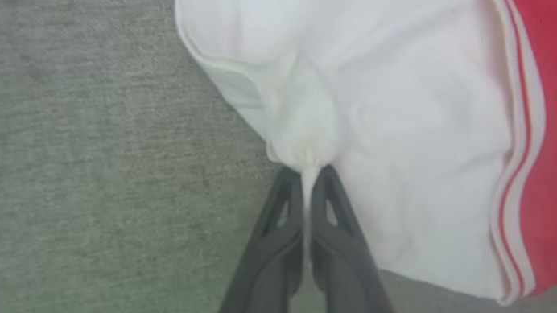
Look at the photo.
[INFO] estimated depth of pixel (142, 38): 11.3 centimetres
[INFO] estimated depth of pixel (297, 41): 11.4 centimetres
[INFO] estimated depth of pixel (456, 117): 12.1 centimetres
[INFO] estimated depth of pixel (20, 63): 10.9 centimetres
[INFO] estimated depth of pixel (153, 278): 11.2 centimetres
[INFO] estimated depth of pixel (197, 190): 11.4 centimetres
